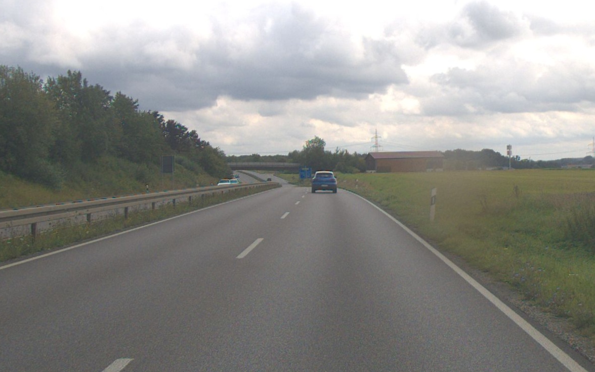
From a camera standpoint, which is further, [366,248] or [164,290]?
[366,248]

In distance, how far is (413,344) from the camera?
725 cm

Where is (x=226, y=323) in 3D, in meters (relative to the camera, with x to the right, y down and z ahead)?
(-0.70, 1.31, 8.26)

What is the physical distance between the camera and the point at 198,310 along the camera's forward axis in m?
9.15

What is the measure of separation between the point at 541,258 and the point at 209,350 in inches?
297

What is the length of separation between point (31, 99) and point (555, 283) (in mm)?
54501

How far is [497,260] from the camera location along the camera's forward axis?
13087 millimetres

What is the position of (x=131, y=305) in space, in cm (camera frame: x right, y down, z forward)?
(-186, 129, 946)

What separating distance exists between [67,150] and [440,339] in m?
68.0

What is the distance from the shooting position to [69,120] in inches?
2778

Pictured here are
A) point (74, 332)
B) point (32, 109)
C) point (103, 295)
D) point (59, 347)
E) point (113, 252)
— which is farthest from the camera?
point (32, 109)

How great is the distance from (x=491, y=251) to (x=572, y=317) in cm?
597

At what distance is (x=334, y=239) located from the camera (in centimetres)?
1816

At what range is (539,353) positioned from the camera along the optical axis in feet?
22.4

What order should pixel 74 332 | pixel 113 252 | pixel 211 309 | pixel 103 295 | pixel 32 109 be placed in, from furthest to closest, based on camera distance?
pixel 32 109, pixel 113 252, pixel 103 295, pixel 211 309, pixel 74 332

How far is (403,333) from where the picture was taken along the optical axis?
7.72m

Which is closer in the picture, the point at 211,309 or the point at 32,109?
the point at 211,309

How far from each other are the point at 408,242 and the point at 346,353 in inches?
425

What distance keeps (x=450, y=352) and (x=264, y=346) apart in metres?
1.61

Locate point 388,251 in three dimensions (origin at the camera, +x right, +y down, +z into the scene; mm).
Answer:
(1762, 1196, 15657)

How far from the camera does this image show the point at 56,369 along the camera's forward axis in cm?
654

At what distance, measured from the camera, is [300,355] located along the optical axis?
6.72m
